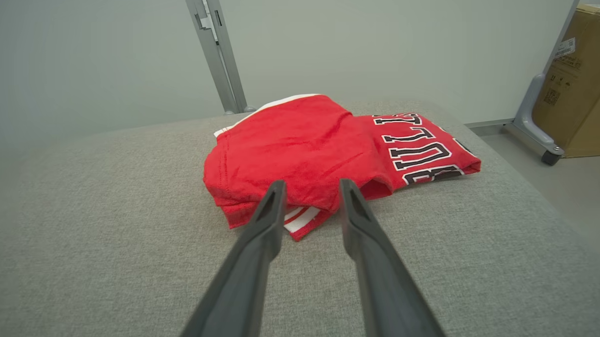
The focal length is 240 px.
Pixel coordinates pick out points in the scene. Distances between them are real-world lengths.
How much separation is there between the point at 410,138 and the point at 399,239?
0.369 feet

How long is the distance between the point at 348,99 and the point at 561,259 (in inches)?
22.87

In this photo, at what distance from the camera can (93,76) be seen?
23.43 inches

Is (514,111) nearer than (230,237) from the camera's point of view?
No

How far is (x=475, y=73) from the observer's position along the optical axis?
0.66 metres

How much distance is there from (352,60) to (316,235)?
54.7 cm

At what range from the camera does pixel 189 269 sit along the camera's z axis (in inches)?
7.72

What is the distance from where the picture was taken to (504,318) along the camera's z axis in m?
0.15

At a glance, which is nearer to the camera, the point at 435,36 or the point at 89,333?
the point at 89,333

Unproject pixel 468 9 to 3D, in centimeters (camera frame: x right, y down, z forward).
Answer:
(39.8, -37.8, 55.5)

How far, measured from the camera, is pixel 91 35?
0.54m

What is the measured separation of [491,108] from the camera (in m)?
0.74

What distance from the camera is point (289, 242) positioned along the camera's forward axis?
20.5 cm

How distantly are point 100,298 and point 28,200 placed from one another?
0.698 feet

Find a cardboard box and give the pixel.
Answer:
(585, 79)

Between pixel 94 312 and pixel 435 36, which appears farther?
pixel 435 36

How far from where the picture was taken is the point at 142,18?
1.750ft

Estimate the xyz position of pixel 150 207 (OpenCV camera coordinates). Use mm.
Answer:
(-152, 40, 249)

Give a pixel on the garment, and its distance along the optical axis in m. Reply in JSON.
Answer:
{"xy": [308, 148], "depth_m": 0.198}
